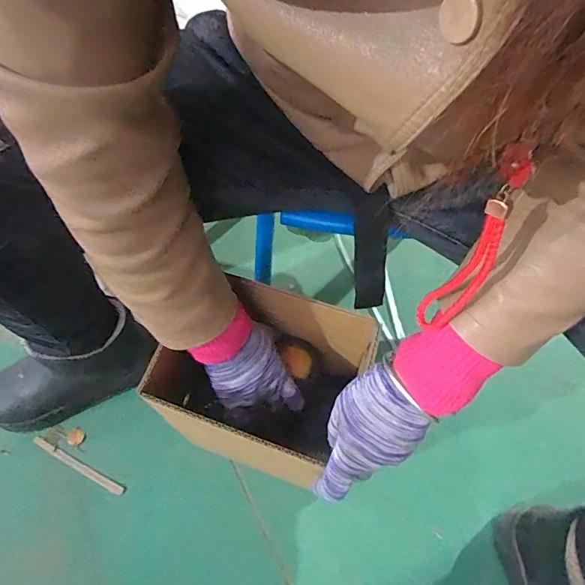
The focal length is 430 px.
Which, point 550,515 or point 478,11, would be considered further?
point 550,515

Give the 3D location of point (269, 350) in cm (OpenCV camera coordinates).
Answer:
(-2.5, 6.3, 46.6)

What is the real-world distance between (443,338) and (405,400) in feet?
0.192

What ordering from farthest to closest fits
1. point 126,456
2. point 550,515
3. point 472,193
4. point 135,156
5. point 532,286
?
1. point 126,456
2. point 550,515
3. point 472,193
4. point 532,286
5. point 135,156

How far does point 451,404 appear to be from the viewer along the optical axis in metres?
0.321

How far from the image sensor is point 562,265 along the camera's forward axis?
0.268 m

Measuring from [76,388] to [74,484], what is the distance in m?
0.132

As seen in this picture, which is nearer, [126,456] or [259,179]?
[259,179]

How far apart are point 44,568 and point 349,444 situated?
0.456m

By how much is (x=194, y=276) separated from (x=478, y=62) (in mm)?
250

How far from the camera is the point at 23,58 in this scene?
0.195m

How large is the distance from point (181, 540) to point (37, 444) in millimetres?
246

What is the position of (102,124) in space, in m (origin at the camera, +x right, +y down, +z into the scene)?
(-0.096, -0.085, 0.217)

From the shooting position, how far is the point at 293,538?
541mm

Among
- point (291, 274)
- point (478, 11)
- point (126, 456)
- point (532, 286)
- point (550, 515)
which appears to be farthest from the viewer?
point (291, 274)

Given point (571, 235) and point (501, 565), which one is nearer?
point (571, 235)

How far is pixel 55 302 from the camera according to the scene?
43.1 centimetres

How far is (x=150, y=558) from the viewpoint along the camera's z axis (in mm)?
542

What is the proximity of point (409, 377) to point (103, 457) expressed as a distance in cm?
47.7

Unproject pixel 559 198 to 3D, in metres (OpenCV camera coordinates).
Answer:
(0.164, -0.058, 0.264)

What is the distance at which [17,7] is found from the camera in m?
0.175

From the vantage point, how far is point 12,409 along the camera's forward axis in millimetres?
572

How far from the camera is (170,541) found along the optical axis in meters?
0.553
